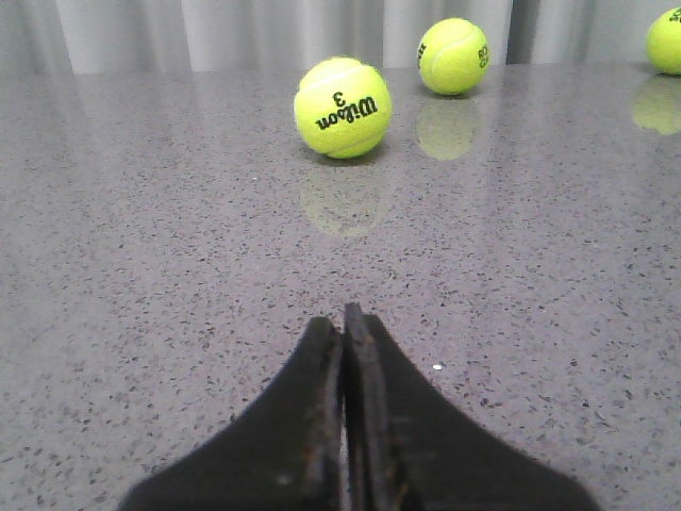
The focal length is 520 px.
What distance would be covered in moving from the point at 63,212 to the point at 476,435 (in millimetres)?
296

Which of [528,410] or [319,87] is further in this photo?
[319,87]

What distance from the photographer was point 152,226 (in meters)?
0.282

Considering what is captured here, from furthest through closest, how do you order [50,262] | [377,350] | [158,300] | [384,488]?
[50,262] > [158,300] > [377,350] > [384,488]

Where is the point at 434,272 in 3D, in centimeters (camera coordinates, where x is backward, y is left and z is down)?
(-23.6, -4.2, 1.7)

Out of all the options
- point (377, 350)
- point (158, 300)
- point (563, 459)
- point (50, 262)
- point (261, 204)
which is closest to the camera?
point (377, 350)

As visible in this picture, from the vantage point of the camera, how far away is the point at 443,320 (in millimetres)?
207

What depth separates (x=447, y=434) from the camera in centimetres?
6.7

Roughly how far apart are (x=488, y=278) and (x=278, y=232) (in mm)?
108

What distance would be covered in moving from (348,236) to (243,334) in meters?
0.084

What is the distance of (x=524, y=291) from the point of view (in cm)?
22.2

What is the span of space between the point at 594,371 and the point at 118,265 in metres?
0.207

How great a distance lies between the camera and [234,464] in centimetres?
6.0

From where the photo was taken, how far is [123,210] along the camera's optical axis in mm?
300

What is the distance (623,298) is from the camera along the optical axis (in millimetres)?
217

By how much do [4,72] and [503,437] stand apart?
667 mm

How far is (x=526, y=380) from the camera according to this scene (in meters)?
0.180

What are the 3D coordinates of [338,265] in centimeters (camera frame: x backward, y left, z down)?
(-24.3, 0.1, 1.5)

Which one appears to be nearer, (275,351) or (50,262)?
(275,351)

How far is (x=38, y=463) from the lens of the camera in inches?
6.25

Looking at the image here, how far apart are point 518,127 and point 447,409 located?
0.370m

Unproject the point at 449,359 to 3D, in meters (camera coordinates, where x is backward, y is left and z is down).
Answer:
(-0.189, -0.039, 0.045)

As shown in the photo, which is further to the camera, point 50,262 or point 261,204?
point 261,204
